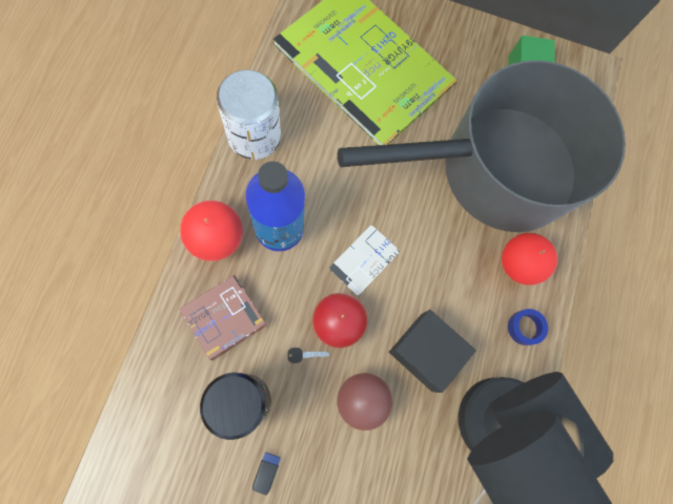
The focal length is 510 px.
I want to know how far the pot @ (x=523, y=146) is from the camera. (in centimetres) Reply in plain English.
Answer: Approximately 74.2 cm.
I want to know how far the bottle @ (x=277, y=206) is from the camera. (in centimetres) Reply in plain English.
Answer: Approximately 54.0 cm.
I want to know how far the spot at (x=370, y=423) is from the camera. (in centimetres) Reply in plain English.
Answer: Approximately 58.0 cm.
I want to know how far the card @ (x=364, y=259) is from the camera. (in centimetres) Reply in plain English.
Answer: Approximately 68.6 cm.
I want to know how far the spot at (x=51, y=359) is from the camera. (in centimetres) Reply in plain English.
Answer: Approximately 138.3 cm.
